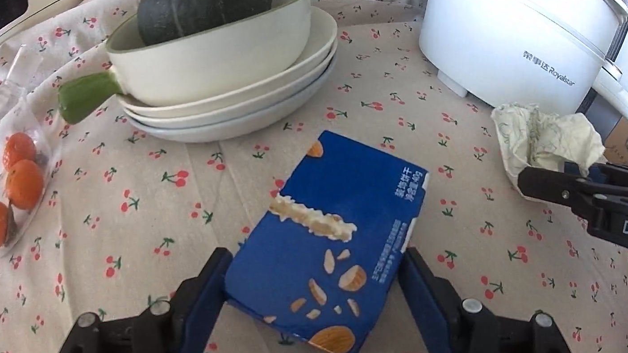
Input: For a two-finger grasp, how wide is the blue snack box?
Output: 2.2 in
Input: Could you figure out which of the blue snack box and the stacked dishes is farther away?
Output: the stacked dishes
